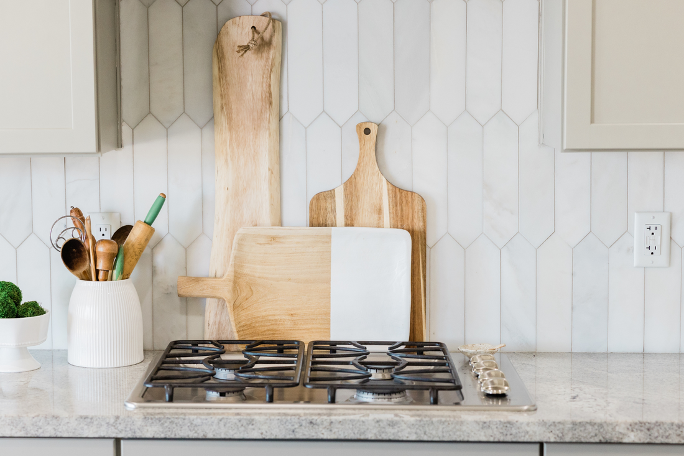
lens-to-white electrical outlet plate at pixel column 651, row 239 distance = 1.8m.
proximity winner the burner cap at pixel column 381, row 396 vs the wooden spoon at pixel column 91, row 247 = The burner cap.
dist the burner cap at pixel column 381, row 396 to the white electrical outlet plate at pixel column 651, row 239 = 0.7m.
